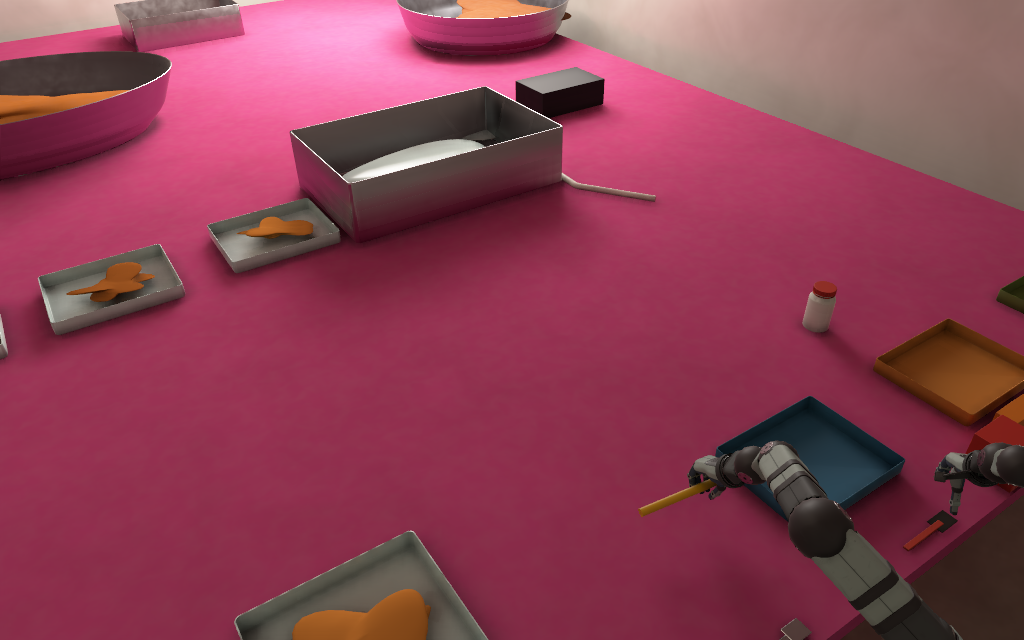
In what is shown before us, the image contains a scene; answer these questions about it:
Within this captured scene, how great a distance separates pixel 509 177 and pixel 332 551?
1.611 m

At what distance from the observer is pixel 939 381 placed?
76.50 inches

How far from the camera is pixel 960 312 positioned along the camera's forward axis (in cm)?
219.2

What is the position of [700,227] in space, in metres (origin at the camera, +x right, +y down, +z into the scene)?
(0.644, -0.316, 2.620)

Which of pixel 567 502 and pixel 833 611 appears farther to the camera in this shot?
pixel 567 502

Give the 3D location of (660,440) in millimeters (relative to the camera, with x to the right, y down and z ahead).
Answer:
(347, 282, 1791)

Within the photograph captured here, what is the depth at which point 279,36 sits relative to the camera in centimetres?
461.8

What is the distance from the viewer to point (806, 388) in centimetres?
193.3

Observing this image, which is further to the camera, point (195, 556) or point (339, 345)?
point (339, 345)

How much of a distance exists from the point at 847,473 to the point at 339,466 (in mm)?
1134

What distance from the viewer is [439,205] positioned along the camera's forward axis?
2663 mm

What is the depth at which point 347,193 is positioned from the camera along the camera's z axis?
246.5 cm

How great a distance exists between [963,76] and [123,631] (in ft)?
10.689

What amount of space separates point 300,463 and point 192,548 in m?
0.287

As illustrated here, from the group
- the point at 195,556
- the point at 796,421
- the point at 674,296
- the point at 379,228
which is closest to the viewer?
the point at 195,556

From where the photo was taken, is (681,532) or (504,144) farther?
(504,144)

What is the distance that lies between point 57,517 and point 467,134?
7.060 ft

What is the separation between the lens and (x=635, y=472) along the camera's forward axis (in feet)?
5.612

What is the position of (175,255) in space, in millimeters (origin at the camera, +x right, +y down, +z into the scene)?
(-1105, -212, 2518)

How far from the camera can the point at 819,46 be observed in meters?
3.418

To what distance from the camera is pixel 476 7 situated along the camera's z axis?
4589mm

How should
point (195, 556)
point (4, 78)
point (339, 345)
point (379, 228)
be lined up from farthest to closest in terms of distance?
point (4, 78) > point (379, 228) > point (339, 345) > point (195, 556)

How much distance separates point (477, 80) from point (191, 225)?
1782mm
